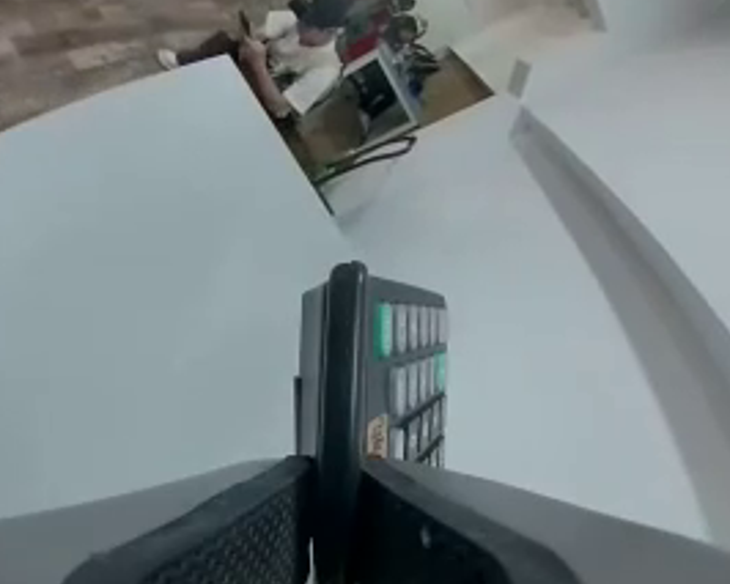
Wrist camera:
Let me know the depth of the point at <327, 220>. I'd estimate 88.1cm.
What is the direct line distance between the point at <28, 231> and the point at <273, 503>? roughly 34.8cm
Give the depth of the point at <273, 503> relative to the camera. I'd say 8.5cm.
What is the Euclidean distance between the point at <327, 220> and the point at <662, 215>? About 74.8cm apart.
Looking at this photo, what's the depth of the point at <662, 215>? About 82.2cm.
